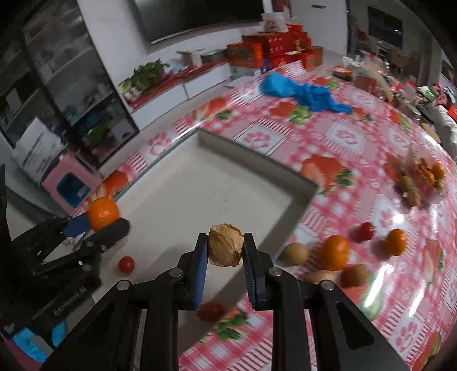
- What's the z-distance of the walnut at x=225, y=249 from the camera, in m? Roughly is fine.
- It's roughly 0.10 meters from the lens.
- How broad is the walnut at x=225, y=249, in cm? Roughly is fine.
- That'd be about 2 centimeters.
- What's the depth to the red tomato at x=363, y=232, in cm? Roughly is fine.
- I'd say 15 centimeters.
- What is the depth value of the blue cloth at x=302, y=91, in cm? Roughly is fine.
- Its depth is about 34 centimeters.
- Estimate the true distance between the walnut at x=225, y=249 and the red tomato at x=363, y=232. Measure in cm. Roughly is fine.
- That's roughly 17 centimeters.
